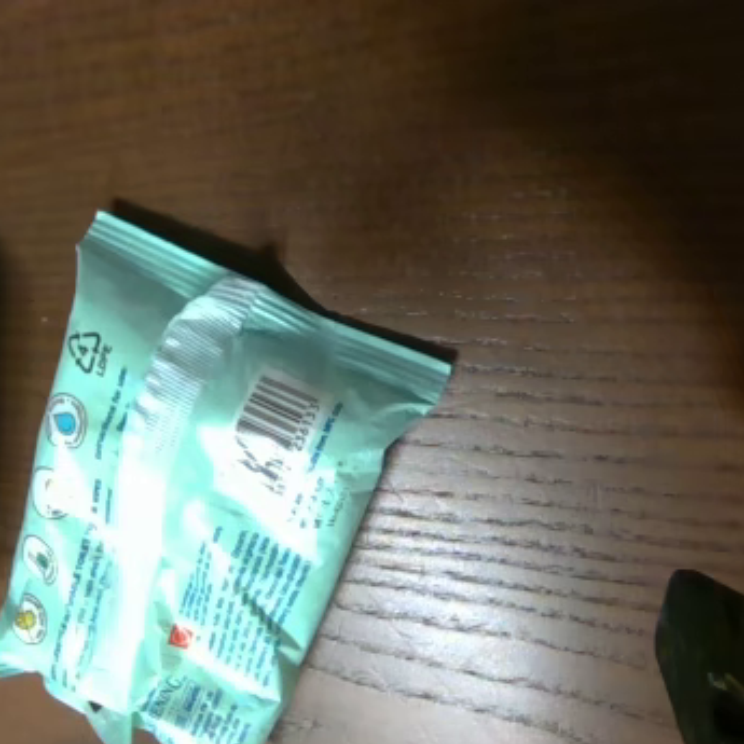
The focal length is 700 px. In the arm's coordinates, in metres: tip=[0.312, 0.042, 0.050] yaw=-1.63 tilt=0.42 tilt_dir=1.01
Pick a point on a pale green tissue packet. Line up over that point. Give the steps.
Pale green tissue packet: at (268, 397)
Spot straight below the gripper: (400, 486)
Error right in the image ≈ -0.023 m
Error up in the image ≈ 0.022 m
Image right, in the arm's axes = (cos(yaw), sin(yaw)) = (cos(-1.63), sin(-1.63)) = (-0.059, -0.998)
Image up, in the arm's axes = (-sin(yaw), cos(yaw)) = (0.998, -0.059)
Move = error right · image right + error up · image up = -0.023 · (-0.059, -0.998) + 0.022 · (0.998, -0.059) = (0.023, 0.022) m
Goal = tip + move = (0.312, 0.042) + (0.023, 0.022) = (0.335, 0.064) m
Length of the move = √(0.023² + 0.022²) = 0.032 m
Lined up before the move (within 0.02 m)? 0.032 ≥ 0.02, so no
